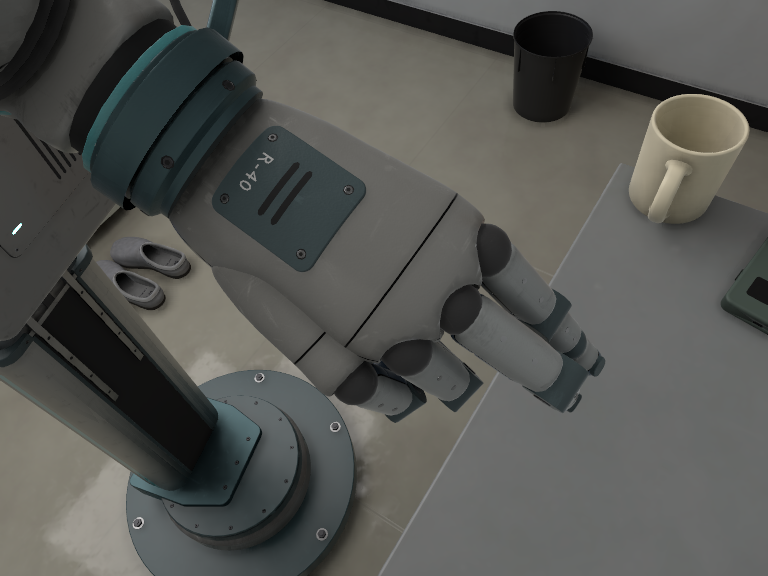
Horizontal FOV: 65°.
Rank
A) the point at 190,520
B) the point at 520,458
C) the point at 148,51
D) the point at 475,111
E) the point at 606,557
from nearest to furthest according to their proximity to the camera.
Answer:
1. the point at 148,51
2. the point at 606,557
3. the point at 520,458
4. the point at 190,520
5. the point at 475,111

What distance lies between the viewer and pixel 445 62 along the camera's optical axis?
2.267m

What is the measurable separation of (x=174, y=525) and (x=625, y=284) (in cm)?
119.1

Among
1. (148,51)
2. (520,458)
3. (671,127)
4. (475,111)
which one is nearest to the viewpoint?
(148,51)

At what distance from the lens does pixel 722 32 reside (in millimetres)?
1789

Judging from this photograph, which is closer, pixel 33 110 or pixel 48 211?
pixel 33 110

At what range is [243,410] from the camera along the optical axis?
1.399 metres

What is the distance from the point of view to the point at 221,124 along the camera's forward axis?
0.182 metres

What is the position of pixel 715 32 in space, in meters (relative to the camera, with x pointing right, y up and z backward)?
(0.989, 0.762, -1.800)

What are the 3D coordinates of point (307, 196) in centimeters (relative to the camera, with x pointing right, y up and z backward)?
(-2.3, 2.8, -18.5)

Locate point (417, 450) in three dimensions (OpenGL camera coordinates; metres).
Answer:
(0.081, -0.392, -1.453)

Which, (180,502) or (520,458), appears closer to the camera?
(520,458)

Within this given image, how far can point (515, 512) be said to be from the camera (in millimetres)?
453

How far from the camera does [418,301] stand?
0.590 feet

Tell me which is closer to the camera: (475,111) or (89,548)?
(89,548)

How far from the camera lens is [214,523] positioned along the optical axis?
4.141 ft

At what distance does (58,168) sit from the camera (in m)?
0.550

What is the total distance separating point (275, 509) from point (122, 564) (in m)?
0.409

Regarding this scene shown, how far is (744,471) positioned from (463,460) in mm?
210

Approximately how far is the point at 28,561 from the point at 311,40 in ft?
6.539

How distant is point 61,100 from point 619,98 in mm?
2184

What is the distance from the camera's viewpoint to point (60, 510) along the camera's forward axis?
144.8 centimetres

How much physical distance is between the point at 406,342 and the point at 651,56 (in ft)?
6.965
